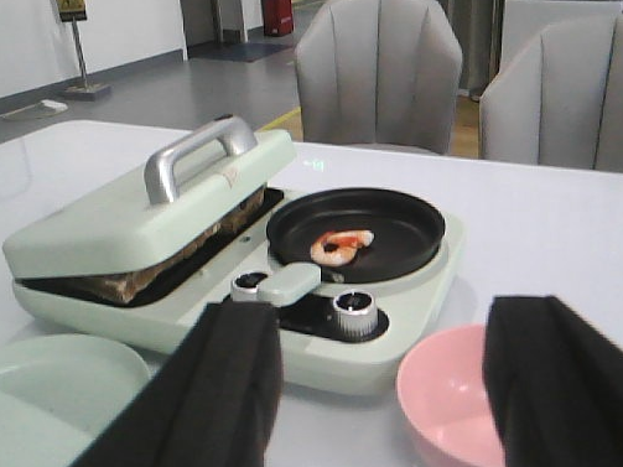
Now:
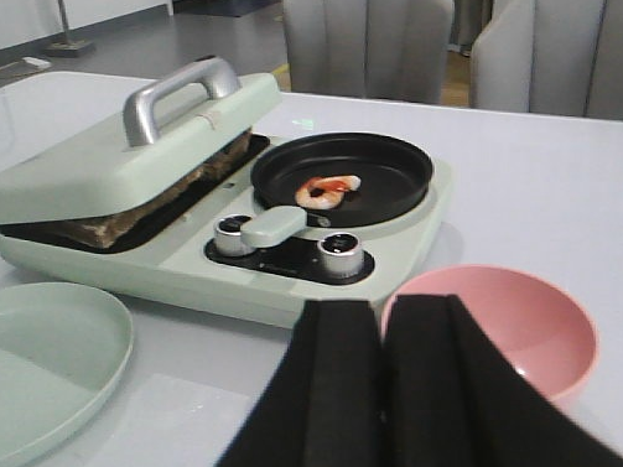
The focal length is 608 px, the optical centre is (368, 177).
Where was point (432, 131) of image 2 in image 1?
[443, 183]
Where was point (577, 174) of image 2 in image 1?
[587, 227]
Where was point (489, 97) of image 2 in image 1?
[499, 147]
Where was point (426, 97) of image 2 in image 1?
[436, 143]
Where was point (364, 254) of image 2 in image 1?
[378, 312]
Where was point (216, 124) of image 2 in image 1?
[233, 181]
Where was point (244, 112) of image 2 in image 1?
[260, 168]
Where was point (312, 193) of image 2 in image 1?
[326, 248]
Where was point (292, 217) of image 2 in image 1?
[307, 275]
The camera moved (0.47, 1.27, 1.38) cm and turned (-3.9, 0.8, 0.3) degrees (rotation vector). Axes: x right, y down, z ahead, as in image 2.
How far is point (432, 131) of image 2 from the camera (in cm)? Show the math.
Same point in image 1: (443, 183)
Lens distortion: small
With the camera's turn undone = (443, 183) rotated by (3.9, -0.8, -0.3) degrees = (434, 141)
Parallax in y = 141 - 131 = 10 px
Pixels from centre = 141 - 177 = -36 px
Depth = (focal length · move down - pixels from centre · move ahead) / parallax = (608 · 1.27 - (-36) · 1.38) / 10 = (772.16 - (-49.68)) / 10 = 821.84 / 10 = 82.2 cm
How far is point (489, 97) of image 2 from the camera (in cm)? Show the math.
Same point in image 1: (499, 147)
Lens distortion: small
With the camera's turn undone = (499, 147) rotated by (3.9, -0.8, -0.3) degrees = (491, 105)
Parallax in y = 105 - 97 = 8 px, too small to triangulate
Depth by eye ≈ 127.2 cm
